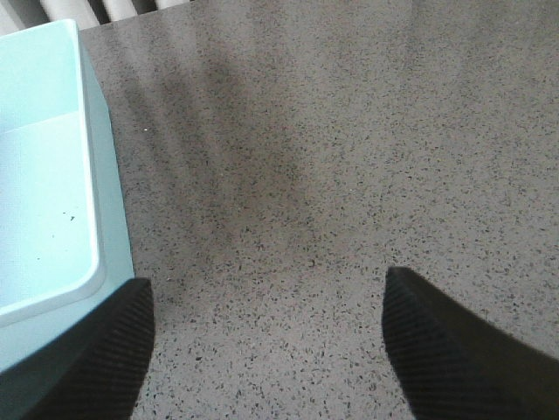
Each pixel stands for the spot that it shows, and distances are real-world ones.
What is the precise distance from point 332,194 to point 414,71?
19.8 centimetres

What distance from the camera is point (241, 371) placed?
0.29 metres

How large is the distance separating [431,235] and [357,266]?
0.214 ft

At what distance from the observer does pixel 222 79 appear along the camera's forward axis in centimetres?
51.1

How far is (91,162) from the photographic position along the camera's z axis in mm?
298

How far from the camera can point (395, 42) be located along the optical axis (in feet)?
1.71

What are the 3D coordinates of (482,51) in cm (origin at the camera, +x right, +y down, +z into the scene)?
(22.9, -15.7, 48.9)

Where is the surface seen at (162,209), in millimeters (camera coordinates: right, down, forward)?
(-108, 17, 393)

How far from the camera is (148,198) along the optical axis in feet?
1.32

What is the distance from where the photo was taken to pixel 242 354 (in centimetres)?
30.1

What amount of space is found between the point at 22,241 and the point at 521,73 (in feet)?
1.69

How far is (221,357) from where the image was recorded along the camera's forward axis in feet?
0.99

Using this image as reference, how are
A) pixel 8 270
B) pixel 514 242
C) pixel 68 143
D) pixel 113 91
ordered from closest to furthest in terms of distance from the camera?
pixel 514 242 < pixel 8 270 < pixel 68 143 < pixel 113 91

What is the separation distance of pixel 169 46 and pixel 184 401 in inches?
17.37

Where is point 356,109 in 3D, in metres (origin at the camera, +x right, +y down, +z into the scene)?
(0.081, -0.085, 0.450)

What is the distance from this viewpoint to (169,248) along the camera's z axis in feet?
1.20

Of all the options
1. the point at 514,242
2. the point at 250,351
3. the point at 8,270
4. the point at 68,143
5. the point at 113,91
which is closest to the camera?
the point at 250,351

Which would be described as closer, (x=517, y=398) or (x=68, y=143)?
(x=517, y=398)

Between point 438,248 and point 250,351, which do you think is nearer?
point 250,351

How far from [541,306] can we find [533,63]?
285mm

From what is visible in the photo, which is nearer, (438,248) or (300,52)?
(438,248)

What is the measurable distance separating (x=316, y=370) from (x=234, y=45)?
41.4 cm

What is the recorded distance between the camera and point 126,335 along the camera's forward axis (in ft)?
0.31
